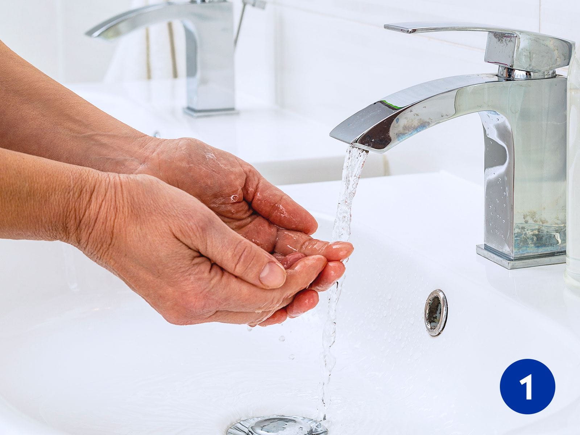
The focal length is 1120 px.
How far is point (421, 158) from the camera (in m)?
1.07
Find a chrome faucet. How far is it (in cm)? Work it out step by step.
Location: (506, 136)
Endpoints: (422, 23), (565, 259)
Span in the image = √((565 − 422)² + (259 − 23)²) = 276 px
Actual span ≈ 18.5 cm
Distance from the camera = focal length × actual span ÷ span in the image = 1120 × 18.5 ÷ 276 = 75.1 cm
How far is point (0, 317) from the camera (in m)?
0.88
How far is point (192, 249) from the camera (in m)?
0.69
